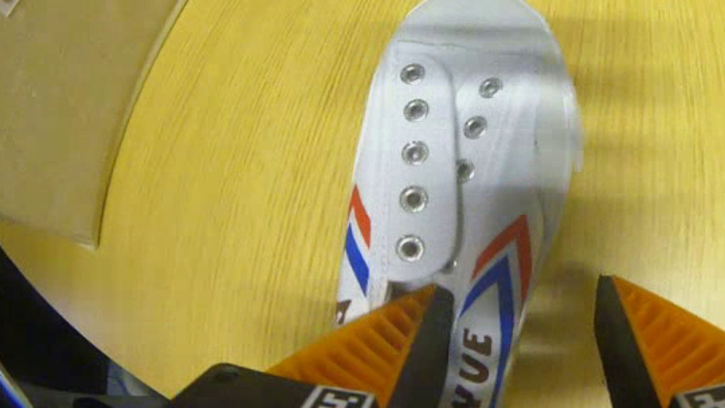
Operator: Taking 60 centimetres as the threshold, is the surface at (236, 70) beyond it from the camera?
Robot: no
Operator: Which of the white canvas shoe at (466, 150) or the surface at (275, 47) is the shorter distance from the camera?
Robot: white canvas shoe at (466, 150)
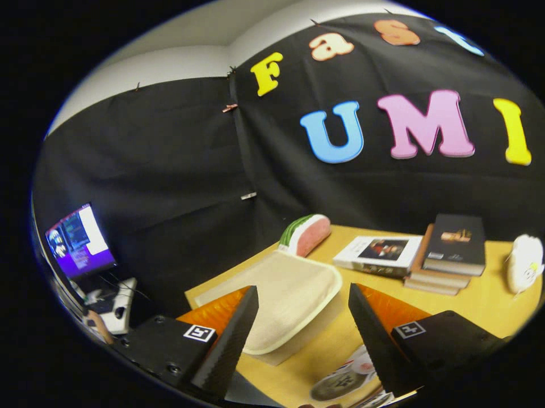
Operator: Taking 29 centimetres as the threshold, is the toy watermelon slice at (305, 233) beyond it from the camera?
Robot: yes
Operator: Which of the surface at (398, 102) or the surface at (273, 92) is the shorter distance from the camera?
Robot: surface at (398, 102)
